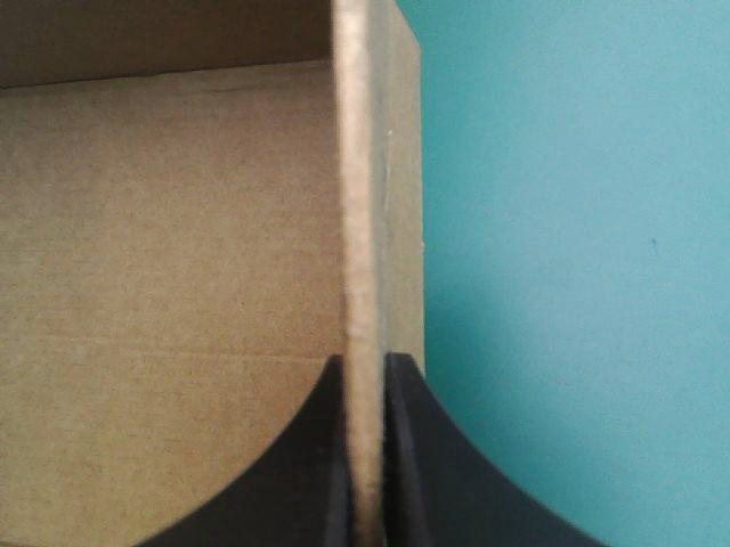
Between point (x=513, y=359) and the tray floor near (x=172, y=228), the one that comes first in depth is the tray floor near (x=172, y=228).
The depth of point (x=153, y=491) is 171mm.
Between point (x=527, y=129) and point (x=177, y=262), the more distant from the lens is point (x=527, y=129).
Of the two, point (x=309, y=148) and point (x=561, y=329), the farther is point (x=561, y=329).
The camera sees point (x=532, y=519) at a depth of 65mm.
